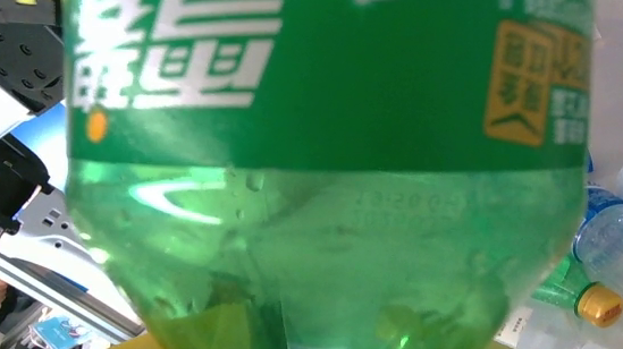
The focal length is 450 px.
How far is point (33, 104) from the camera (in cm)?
24.4
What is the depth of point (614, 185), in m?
0.43
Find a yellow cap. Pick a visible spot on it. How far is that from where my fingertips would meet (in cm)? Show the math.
Where the fingertips would meet: at (314, 331), depth ≈ 9.4 cm
Yellow cap: at (599, 303), depth ≈ 33.2 cm
Ahead = object depth - fingertip depth = 33.2 - 9.4 = 23.8 cm
Right of the fingertips ≈ 21.9 cm
Down from the fingertips ≈ 6.5 cm
Straight-line distance = sqrt(ahead^2 + right^2 + down^2) = sqrt(23.8^2 + 21.9^2 + 6.5^2) = 33.0 cm
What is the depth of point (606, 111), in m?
0.50
